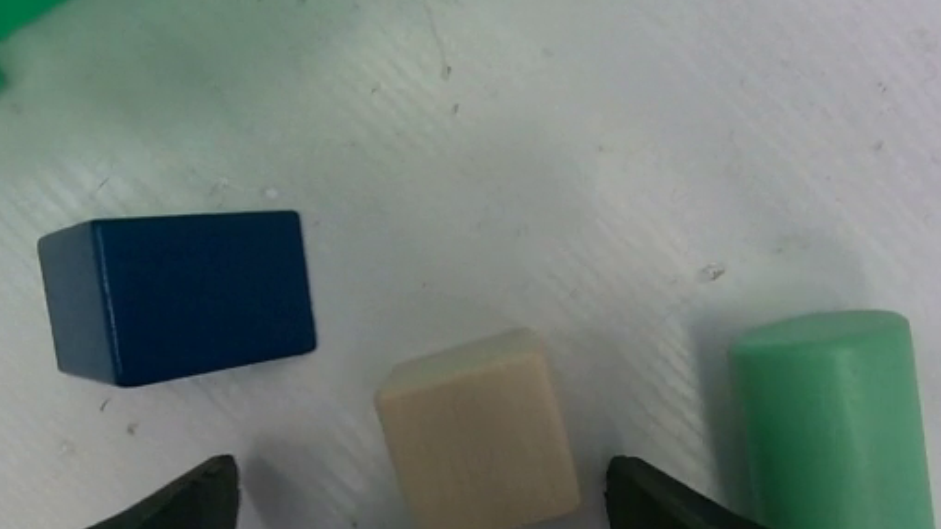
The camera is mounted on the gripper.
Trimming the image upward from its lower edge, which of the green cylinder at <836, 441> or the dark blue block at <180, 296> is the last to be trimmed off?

The dark blue block.

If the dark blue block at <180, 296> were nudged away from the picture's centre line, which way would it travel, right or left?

Left.

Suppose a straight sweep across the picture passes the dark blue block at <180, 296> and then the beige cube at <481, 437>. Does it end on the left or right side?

Right.

